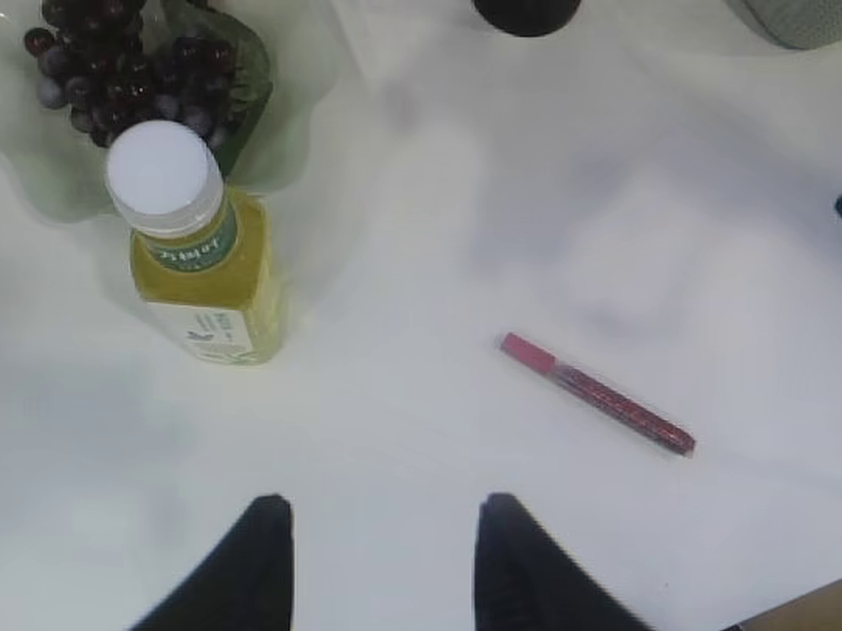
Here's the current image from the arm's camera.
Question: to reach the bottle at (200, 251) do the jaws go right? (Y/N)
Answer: N

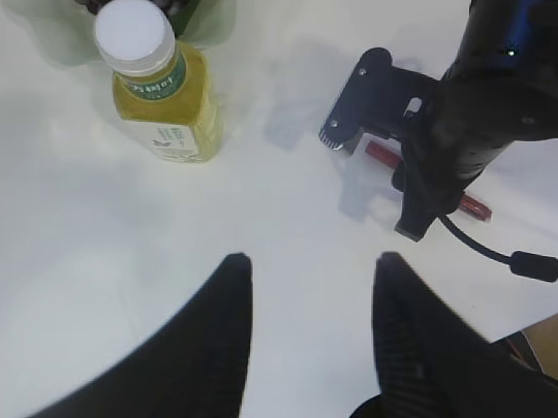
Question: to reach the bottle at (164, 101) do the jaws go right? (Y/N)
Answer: N

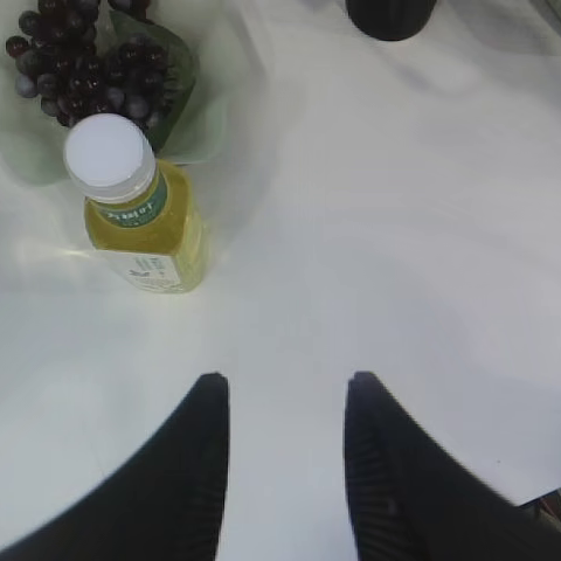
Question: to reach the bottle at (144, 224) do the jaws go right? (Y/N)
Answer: N

